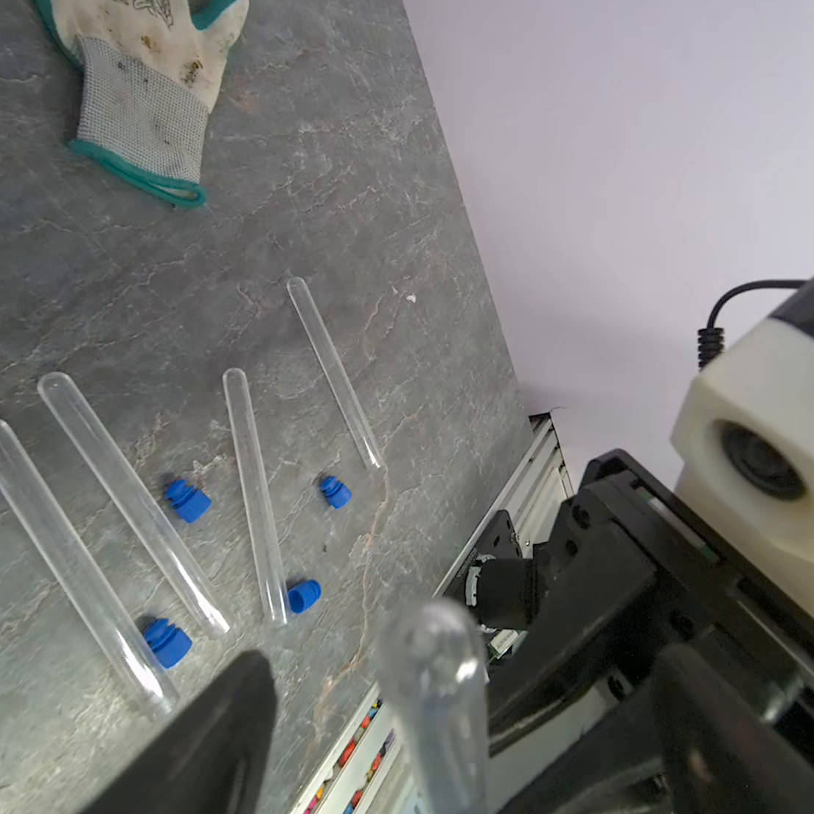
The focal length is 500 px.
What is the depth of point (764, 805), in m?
0.062
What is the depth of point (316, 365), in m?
0.373
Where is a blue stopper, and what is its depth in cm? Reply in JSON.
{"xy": [189, 500], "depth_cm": 26.2}
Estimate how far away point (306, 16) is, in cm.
42.5
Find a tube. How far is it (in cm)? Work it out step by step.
Position in the image: (76, 416)
Edge pixels: (46, 373), (224, 633)
Size in pixels = sqrt((224 - 46)^2 + (633 - 373)^2) = 315 px
Real size: about 15.2 cm
Depth = focal length * real size / size in pixels = 500 * 15.2 / 315 = 24.1 cm
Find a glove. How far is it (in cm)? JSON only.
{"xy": [145, 48], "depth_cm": 28.2}
